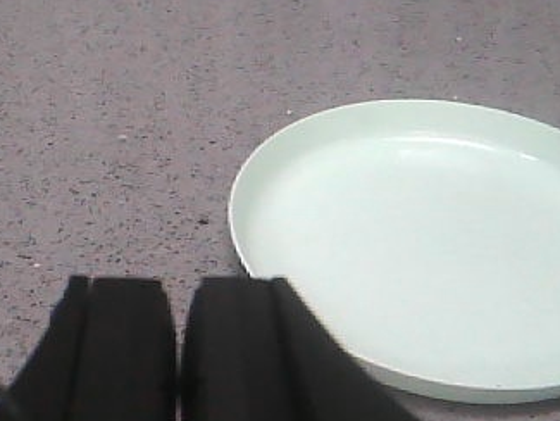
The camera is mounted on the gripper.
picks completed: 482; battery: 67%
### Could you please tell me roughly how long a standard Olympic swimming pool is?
50 metres

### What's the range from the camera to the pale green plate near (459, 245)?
0.388 m

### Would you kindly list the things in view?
There is a pale green plate, a speckled grey surface and a pair of dark gripper jaws.

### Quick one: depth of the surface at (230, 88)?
0.496 m

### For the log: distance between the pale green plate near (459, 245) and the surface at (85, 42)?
0.283 m

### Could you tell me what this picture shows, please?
It shows an empty pale green plate on a speckled surface, with dark gripper jaws in the foreground.

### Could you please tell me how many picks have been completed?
482 picks

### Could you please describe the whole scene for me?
A shallow, pale mint-green plate with a raised rim rests on a speckled greyish-purple surface, and its right side runs out of the frame. The dark jaws of a gripper reach in from the bottom left. The plate looks empty.

